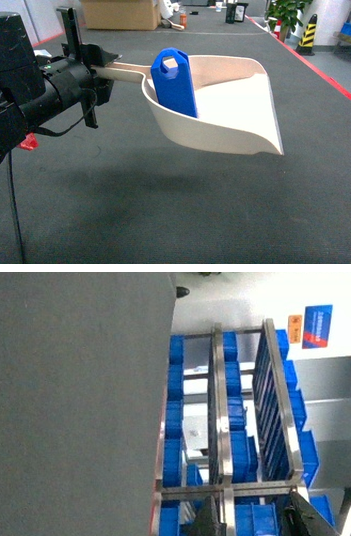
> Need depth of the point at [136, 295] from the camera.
79.6 cm
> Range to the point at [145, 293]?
88.9 cm
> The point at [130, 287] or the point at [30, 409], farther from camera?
The point at [130, 287]
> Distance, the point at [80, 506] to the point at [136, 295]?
45.3 cm
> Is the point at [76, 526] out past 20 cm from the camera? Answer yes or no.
Yes
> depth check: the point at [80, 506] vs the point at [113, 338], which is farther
The point at [113, 338]
